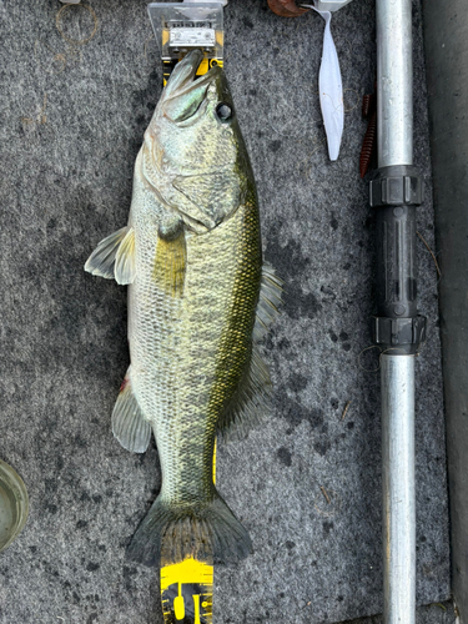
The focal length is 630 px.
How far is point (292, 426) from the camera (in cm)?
62.8
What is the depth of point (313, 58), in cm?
62.4
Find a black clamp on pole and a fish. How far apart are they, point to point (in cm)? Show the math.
Black clamp on pole: at (396, 260), depth ≈ 58.9 cm
Fish: at (190, 312), depth ≈ 51.5 cm
Offset in the image plane ≈ 19.3 cm
Depth offset = 58.9 - 51.5 = 7.4 cm
Total distance = √(offset in the image plane² + depth offset²) = √(19.3² + 7.4²) = 20.7 cm
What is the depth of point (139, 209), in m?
0.520
